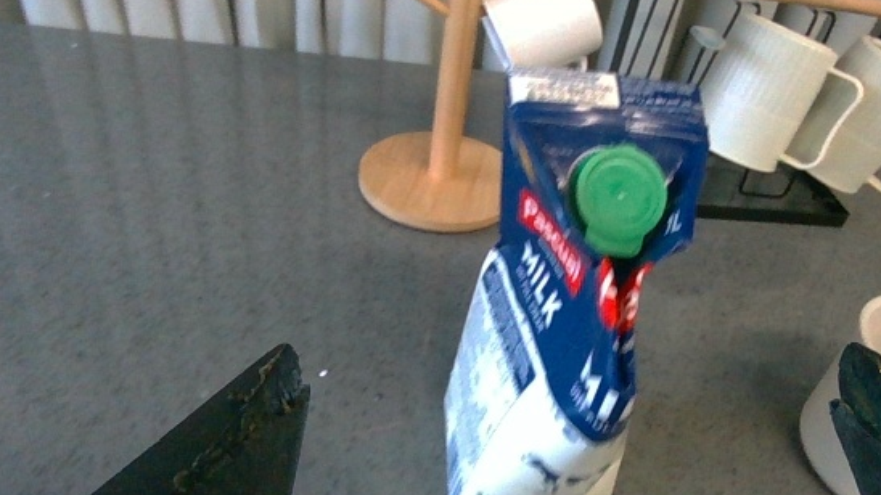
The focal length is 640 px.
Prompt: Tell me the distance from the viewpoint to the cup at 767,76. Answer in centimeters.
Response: The cup at 767,76 sits about 44.7cm away.

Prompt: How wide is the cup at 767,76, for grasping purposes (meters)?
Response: I'd put it at 0.103m.

